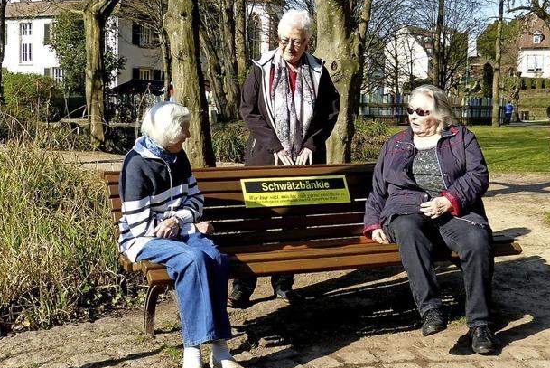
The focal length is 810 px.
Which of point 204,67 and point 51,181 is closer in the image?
point 51,181

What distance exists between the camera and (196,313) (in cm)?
403

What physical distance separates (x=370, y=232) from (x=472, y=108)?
146 ft

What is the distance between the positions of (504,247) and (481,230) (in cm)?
30

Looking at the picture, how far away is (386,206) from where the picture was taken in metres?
4.98

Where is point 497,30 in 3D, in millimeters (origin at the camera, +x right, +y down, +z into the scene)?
(12252, -8467, 44484)

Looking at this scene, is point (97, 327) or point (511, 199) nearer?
point (97, 327)

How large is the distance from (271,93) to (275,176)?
0.55 metres

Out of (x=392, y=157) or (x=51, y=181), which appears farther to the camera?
(x=51, y=181)

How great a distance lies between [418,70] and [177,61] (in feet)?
225

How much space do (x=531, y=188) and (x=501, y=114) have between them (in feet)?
132

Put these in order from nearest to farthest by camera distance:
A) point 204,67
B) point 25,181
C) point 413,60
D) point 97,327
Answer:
point 97,327, point 25,181, point 204,67, point 413,60

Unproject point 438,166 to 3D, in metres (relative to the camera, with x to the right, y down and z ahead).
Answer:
(0.99, -0.10, 4.88)

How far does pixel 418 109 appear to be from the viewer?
194 inches

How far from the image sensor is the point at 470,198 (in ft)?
15.5

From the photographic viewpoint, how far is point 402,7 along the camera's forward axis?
34354mm

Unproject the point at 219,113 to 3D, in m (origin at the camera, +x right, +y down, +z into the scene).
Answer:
(-1.58, -1.98, 22.76)

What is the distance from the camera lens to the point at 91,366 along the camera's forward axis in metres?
4.27

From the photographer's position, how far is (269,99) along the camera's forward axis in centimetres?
534

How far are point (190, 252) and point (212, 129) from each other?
1451 cm

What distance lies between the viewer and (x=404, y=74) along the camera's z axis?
52436 millimetres

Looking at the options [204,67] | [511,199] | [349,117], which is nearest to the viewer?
[349,117]

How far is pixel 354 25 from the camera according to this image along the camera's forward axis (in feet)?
31.0
